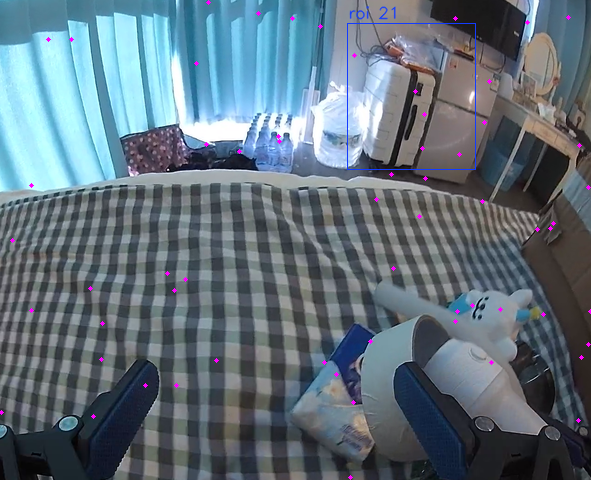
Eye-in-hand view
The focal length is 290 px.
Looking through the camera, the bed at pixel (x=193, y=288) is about 0.195 metres away.
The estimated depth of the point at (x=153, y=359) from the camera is 0.159 metres.
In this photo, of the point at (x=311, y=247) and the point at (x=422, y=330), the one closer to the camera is the point at (x=422, y=330).
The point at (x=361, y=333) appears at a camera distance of 0.169 metres.
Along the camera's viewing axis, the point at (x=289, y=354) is 0.169 metres out.
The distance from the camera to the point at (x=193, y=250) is 0.216 metres.
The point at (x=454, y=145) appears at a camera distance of 1.449 metres.
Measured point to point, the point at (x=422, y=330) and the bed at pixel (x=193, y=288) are 0.153 metres apart.
